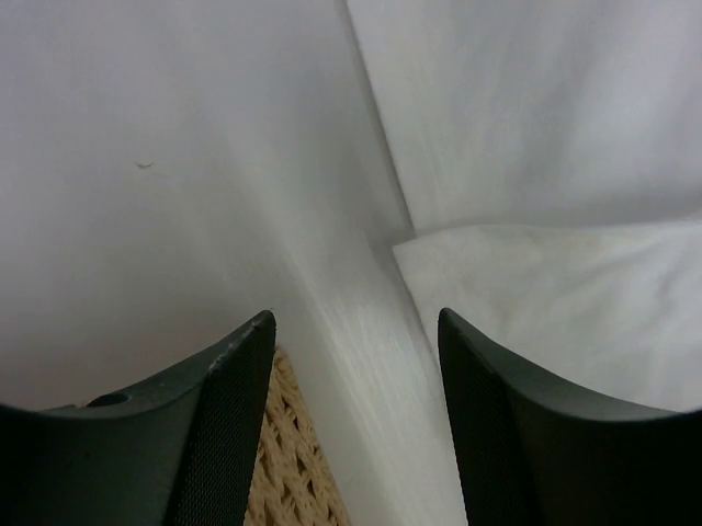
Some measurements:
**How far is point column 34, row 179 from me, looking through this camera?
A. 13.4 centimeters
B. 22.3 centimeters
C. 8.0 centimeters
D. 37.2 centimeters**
B

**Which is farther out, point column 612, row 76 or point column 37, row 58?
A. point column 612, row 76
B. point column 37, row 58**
B

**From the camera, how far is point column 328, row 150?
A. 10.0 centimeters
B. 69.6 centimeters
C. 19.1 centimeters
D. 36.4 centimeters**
C

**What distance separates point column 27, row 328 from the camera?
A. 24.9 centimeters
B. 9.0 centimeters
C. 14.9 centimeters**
A

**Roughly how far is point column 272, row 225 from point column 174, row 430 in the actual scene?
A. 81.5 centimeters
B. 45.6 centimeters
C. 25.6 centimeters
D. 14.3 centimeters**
D

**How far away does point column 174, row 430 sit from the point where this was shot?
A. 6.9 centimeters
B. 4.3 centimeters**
A

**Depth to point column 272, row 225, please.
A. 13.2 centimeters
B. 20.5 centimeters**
B

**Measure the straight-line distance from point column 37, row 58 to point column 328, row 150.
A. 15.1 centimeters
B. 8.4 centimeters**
A

